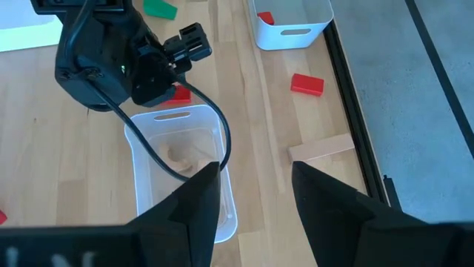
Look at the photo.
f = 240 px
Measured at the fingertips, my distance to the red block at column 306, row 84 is 39.7 cm.
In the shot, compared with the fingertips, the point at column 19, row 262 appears lower.
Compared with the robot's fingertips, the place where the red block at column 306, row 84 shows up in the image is higher.
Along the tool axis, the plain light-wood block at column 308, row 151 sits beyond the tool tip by 29.7 cm.
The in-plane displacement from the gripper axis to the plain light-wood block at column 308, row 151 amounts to 11.8 cm to the right and 13.0 cm down.
